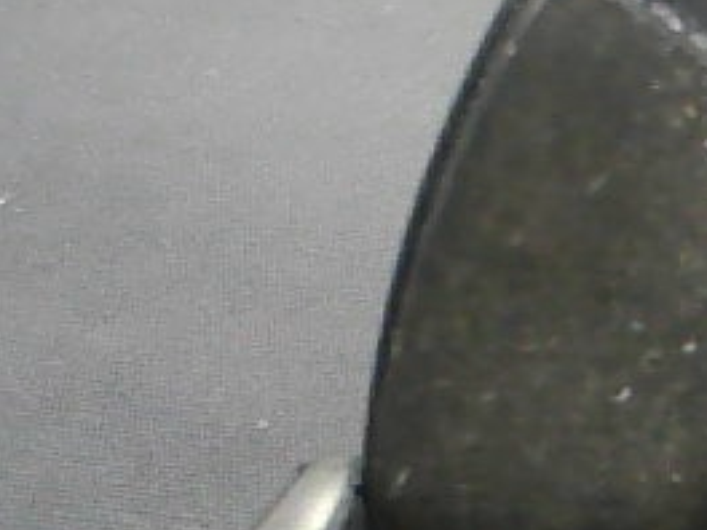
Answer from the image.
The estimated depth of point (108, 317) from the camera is 20 inches.
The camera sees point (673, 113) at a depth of 4 inches.
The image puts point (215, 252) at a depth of 21 inches.
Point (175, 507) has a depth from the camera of 17 inches.
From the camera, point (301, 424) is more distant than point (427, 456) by 14 inches.
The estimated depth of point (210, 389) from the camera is 19 inches.
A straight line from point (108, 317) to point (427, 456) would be 16 inches long.
